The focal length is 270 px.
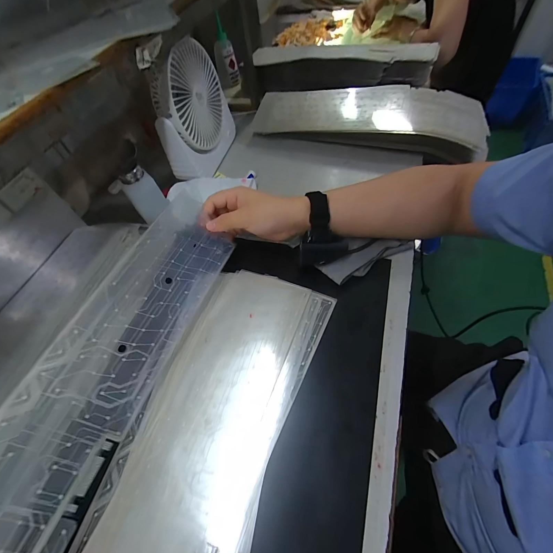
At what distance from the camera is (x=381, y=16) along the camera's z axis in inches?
39.85

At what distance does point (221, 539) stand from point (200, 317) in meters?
0.225

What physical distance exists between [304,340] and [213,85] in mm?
508

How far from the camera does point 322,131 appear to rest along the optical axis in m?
0.529

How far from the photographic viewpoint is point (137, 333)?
314 millimetres

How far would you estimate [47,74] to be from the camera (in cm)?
27.1

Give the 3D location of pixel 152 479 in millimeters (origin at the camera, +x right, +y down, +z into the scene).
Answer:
(-128, 210, 274)

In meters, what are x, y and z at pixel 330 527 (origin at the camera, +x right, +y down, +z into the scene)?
(0.048, 0.228, 0.244)

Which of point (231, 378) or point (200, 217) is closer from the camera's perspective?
point (231, 378)

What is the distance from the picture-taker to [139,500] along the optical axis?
0.266 meters

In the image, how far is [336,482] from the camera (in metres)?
0.260

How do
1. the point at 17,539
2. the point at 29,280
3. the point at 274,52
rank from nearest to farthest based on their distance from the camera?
the point at 17,539 → the point at 29,280 → the point at 274,52

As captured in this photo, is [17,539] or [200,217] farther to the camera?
[200,217]

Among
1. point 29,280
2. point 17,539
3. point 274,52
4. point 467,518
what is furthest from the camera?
point 274,52

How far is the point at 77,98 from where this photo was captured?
0.892ft

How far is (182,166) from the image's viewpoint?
505 millimetres

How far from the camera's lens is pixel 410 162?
0.505 meters

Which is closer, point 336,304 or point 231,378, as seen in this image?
point 231,378

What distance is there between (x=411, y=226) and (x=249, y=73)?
1.848ft

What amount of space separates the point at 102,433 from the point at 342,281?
325mm

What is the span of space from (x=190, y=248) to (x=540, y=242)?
39.5 centimetres

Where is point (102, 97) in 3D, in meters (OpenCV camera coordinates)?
(-0.199, -0.204, 0.305)

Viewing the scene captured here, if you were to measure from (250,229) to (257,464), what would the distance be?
27.1cm
